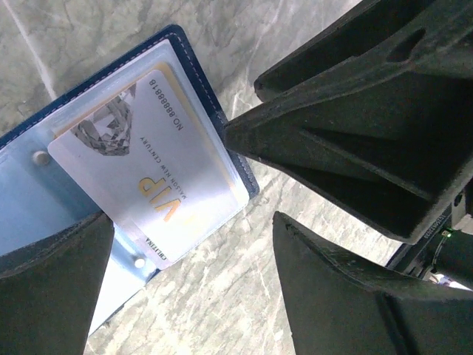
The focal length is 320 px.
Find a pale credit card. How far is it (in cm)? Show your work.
Position in the image: (139, 151)
Opposite edges: (102, 208), (210, 122)
Span in the image = sqrt((210 - 102)^2 + (208 - 122)^2) = 138 px
Physical span: about 6.3 cm
Distance = focal length * physical span / span in the image = 320 * 6.3 / 138 = 14.6 cm
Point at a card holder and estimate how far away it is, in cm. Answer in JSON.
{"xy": [8, 199], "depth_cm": 13.1}
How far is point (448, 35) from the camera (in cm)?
6.6
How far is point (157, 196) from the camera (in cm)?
14.9
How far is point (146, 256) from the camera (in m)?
0.16
